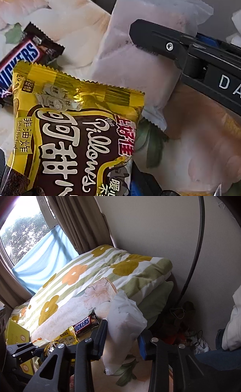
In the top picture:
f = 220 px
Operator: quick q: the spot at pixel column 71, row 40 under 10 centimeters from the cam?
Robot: No
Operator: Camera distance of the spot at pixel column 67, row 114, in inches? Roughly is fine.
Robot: Depth: 4 inches.
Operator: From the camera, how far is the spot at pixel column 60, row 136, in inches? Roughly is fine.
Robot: 4 inches, roughly.
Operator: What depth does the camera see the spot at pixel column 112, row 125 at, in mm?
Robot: The camera is 112 millimeters from the spot at pixel column 112, row 125.
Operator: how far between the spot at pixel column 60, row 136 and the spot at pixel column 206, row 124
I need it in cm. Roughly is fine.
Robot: The distance is about 19 centimeters.
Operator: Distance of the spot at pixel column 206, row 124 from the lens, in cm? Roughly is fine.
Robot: It's 24 centimeters away.
